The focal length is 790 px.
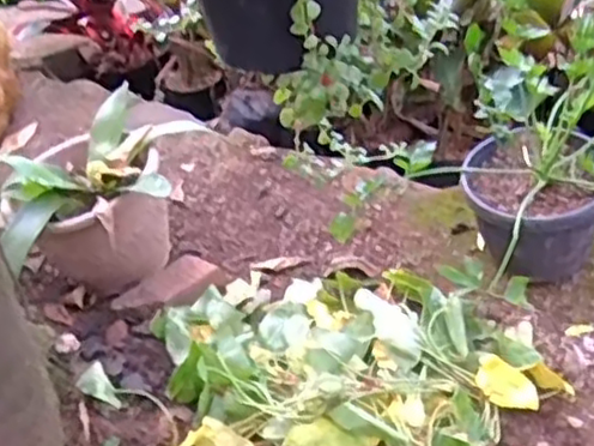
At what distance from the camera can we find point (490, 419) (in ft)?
2.91

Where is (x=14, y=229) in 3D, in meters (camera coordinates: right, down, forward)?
(-0.358, 0.008, 1.014)

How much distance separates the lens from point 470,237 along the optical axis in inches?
43.96

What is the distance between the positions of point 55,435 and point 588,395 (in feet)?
1.93

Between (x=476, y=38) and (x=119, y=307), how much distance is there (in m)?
0.59

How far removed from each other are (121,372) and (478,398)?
0.44m

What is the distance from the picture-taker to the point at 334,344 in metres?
0.90

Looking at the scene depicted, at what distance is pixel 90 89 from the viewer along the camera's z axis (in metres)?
1.72

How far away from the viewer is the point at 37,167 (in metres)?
1.10

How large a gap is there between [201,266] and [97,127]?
267 millimetres

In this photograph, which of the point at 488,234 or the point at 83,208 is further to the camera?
the point at 83,208

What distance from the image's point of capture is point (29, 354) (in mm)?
657

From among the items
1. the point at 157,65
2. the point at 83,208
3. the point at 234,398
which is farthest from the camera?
the point at 157,65

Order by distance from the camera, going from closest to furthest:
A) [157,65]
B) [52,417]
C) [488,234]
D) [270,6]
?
[270,6] < [52,417] < [488,234] < [157,65]

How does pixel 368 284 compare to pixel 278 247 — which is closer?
pixel 368 284

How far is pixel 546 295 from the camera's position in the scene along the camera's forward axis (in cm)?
101.7

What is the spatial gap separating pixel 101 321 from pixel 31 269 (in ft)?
0.64

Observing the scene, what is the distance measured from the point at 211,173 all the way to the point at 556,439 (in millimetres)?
739

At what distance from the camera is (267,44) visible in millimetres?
622

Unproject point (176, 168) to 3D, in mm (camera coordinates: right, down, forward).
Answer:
(-213, -97, 1407)

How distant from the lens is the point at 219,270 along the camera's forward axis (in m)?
1.15

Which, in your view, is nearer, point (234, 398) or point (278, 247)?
point (234, 398)

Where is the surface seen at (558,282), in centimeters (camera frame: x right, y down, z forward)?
(34.3, 7.8, 102.0)
